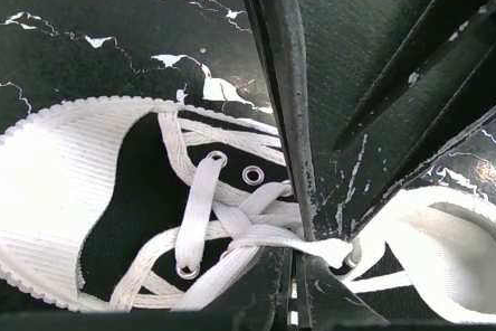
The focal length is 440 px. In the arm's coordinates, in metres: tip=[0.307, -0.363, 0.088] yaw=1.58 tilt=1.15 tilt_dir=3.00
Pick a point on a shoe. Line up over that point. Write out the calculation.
Shoe: at (79, 197)
Spot straight below the gripper: (297, 246)
Error right in the picture ≈ -0.074 m
Error up in the picture ≈ 0.018 m
Picture right, in the arm's axes = (cos(yaw), sin(yaw)) = (cos(1.58), sin(1.58)) = (-0.009, 1.000)
Picture up, in the arm's axes = (-sin(yaw), cos(yaw)) = (-1.000, -0.009)
Move = error right * picture right + error up * picture up = -0.074 * (-0.009, 1.000) + 0.018 * (-1.000, -0.009) = (-0.017, -0.074) m
Goal = tip + move = (0.307, -0.363) + (-0.017, -0.074) = (0.290, -0.437) m
Distance to move = sqrt((-0.017)^2 + (-0.074)^2) = 0.076 m
Lined up before moving (within 0.02 m)? 0.076 >= 0.02, so no
